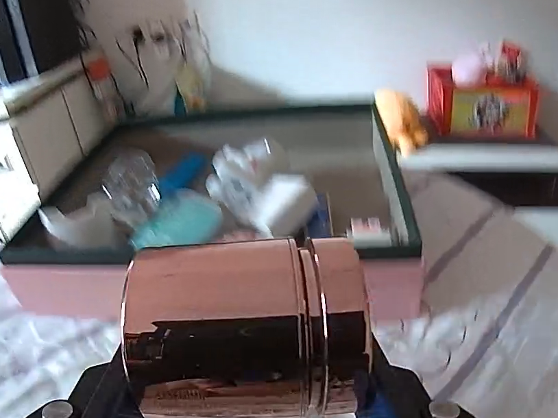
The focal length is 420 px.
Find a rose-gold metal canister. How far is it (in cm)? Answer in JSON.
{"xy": [241, 329], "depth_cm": 8.9}
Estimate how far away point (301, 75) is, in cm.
129.4
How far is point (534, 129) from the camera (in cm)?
102.3
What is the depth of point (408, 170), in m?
0.369
